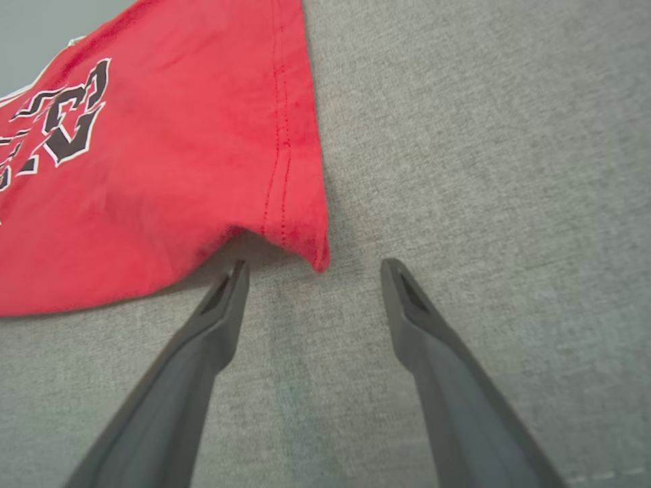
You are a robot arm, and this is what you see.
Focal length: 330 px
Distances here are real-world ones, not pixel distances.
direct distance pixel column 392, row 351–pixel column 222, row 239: 7 centimetres
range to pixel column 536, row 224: 9 centimetres
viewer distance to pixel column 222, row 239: 12 centimetres
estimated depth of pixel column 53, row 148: 20 centimetres
